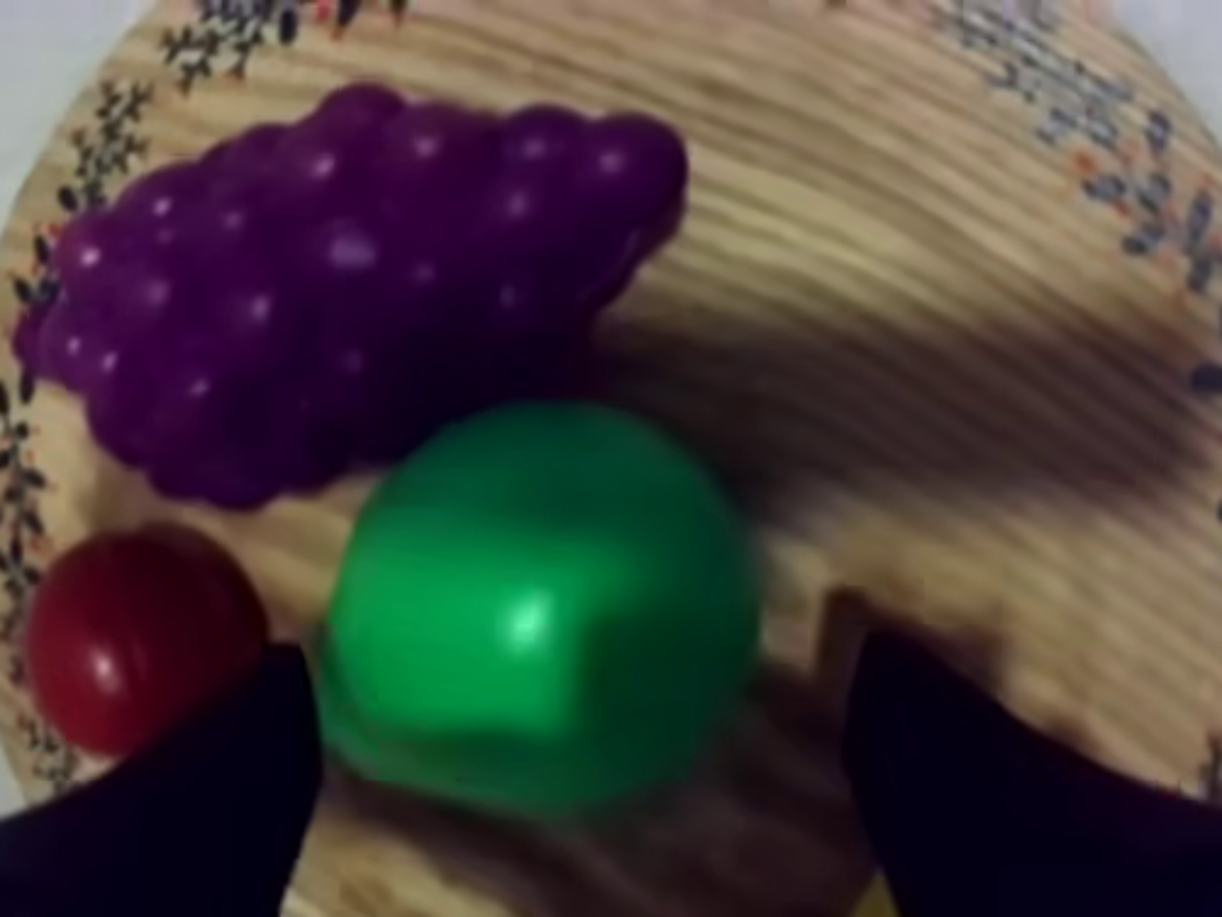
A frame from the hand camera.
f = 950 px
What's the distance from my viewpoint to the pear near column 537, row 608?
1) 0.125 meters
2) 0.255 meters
1)
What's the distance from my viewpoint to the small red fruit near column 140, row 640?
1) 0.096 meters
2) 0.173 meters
2)
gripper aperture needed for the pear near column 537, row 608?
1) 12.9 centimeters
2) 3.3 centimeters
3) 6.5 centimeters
3)
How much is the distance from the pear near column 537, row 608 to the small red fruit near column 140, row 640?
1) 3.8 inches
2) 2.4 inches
1)
